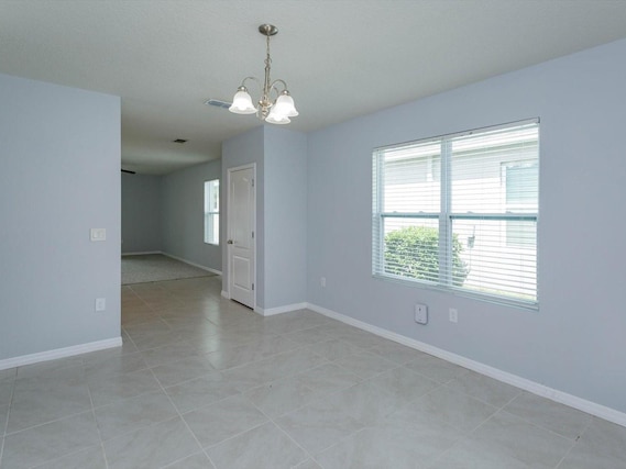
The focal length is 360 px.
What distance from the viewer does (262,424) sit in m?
2.24

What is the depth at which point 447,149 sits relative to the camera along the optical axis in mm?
3194

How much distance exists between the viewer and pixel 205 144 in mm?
5951

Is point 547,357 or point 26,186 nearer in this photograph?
point 547,357

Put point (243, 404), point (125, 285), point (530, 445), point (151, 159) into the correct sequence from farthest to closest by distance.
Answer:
point (151, 159), point (125, 285), point (243, 404), point (530, 445)

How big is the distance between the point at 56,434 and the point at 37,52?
8.43 feet

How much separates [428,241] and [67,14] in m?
3.14

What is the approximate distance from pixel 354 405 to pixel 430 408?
519mm

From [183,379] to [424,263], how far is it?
2.35 meters

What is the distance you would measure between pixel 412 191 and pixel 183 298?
392 centimetres

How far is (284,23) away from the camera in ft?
7.03

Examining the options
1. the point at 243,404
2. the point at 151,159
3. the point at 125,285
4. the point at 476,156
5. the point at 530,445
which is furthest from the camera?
the point at 151,159

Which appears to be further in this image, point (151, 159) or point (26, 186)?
point (151, 159)

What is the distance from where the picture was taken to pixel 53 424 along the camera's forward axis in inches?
89.0

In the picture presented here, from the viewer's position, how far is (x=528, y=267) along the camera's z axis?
267cm

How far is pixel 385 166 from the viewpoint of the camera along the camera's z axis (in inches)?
152

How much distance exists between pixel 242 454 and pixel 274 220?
3.06m

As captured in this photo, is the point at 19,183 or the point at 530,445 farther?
the point at 19,183

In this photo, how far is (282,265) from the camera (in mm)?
4788

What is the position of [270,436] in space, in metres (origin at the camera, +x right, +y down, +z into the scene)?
(-0.25, 1.20, 2.11)

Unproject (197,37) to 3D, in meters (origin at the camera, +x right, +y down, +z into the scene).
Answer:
(-0.75, -1.28, 2.34)

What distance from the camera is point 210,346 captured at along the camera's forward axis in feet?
11.7

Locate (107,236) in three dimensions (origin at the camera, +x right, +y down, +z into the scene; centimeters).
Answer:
(-198, 2, 351)
